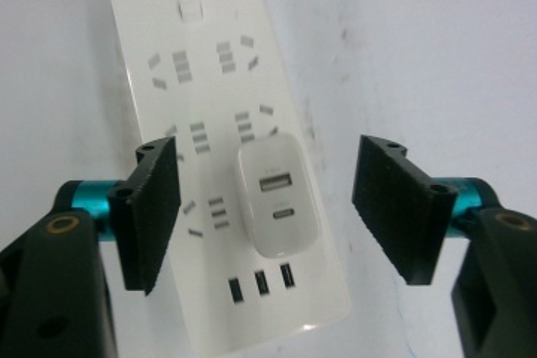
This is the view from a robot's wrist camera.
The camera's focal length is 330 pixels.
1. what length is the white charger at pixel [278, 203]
About 0.063m.
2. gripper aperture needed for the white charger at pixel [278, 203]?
Around 0.040m, I'd say.
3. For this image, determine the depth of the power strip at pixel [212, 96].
0.180m or so.
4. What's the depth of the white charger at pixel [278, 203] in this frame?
Its depth is about 0.174m.
